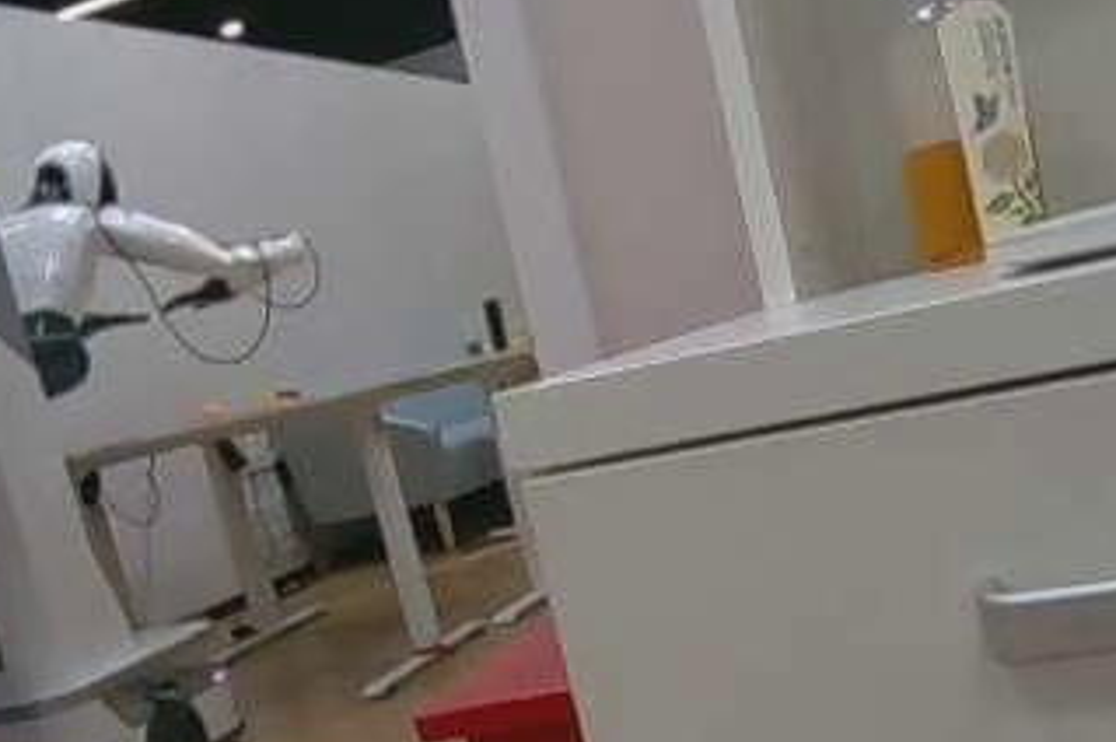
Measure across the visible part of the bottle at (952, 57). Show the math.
Physical size ≈ 6.0 cm
Opposite edges: (891, 70), (1011, 46)
Size in pixels = √((1011 - 891)² + (70 - 46)²) = 122 px
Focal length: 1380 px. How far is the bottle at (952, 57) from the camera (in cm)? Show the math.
Distance from the camera = focal length × physical size / size in pixels = 1380 × 6.0 / 122 = 67.9 cm
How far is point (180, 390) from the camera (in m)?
4.65
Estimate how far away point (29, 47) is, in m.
4.43
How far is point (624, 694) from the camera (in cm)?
42.6
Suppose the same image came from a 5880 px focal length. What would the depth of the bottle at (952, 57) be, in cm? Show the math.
Distance from the camera = focal length × physical size / size in pixels = 5880 × 6.0 / 122 = 289.2 cm
